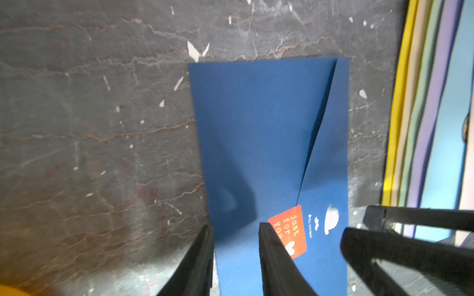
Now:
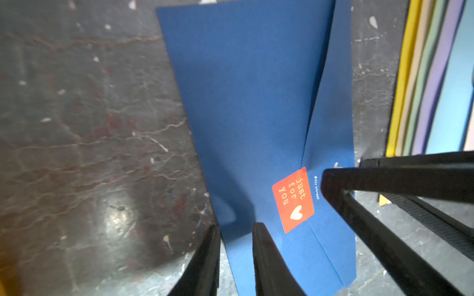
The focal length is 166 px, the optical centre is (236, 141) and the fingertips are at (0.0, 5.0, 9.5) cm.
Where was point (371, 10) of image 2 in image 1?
[360, 85]
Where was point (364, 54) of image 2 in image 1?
[355, 121]
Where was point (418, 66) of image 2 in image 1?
[408, 126]
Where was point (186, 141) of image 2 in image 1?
[198, 205]
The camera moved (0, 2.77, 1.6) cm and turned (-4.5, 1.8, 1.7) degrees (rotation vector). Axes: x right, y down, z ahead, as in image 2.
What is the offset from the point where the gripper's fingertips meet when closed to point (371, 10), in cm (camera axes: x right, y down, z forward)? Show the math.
In image 1: (360, 85)
Lens distortion: small
Corrected for the turn = (360, 85) rotated by (4.5, -1.8, -1.7) degrees = (354, 68)
Disparity in y = 68 − 10 = 58 px
Pixels from centre = 68 − 141 = -73 px
Depth = (focal length × move down − pixels from centre × move ahead) ÷ disparity = (166 × 2.77 − (-73) × 1.6) ÷ 58 = (459.82 − (-116.8)) ÷ 58 = 576.62 ÷ 58 = 9.9 cm
Right of the camera ≈ 8.1 cm
Down from the camera ≈ -7.4 cm
From the fingertips = (right, down, depth) − fingertips = (8.1, -7.4, 9.9) − (0.0, 5.0, 9.5) = (8.1, -12.4, 0.4) cm
Is that point where the fingertips would close? no
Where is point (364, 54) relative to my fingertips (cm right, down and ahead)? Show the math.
In image 1: (355, 121)
Lens distortion: small, but non-square pixels can throw off triangulation
Estimated depth ≈ 11.1 cm
Right of the camera ≈ 8.5 cm
Down from the camera ≈ -5.4 cm
From the fingertips = (right, down, depth) − fingertips = (8.5, -5.4, 11.1) − (0.0, 5.0, 9.5) = (8.5, -10.4, 1.6) cm
Is that point where the fingertips would close? no
